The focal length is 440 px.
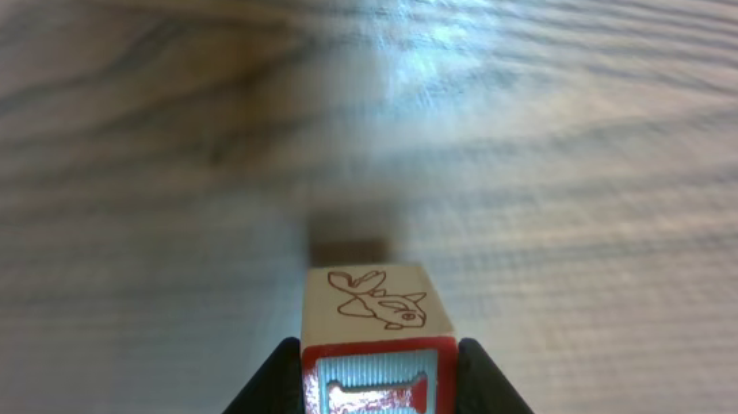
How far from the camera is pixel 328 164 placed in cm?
12.5

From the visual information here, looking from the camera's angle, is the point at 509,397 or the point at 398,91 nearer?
the point at 509,397

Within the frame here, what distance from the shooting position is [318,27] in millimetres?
112

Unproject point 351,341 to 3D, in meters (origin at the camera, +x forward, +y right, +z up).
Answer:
(0.083, -0.003, -0.025)

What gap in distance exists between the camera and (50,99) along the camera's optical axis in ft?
0.364

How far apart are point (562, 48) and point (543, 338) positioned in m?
0.097

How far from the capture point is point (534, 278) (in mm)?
145

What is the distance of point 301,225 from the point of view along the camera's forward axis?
13.0 centimetres

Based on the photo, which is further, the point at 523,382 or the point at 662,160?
the point at 523,382

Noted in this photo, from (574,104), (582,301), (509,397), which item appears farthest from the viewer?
(582,301)

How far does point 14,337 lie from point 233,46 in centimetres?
10.9

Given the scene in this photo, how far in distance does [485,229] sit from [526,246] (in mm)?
16

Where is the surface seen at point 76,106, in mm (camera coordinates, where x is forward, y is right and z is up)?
(112, -75, 26)

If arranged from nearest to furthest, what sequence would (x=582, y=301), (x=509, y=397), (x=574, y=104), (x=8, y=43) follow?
(x=509, y=397), (x=8, y=43), (x=574, y=104), (x=582, y=301)

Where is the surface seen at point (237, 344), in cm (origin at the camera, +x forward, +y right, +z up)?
(14.1, -4.2, -4.4)

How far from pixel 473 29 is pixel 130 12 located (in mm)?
86

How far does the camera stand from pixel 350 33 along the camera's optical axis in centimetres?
11.4

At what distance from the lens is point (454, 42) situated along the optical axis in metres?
0.117

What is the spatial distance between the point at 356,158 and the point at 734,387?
18.0cm

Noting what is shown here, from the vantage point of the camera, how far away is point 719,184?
5.55 inches

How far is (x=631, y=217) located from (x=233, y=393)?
0.471 ft

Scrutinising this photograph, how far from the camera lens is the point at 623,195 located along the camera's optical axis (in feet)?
0.454

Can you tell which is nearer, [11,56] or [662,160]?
[11,56]
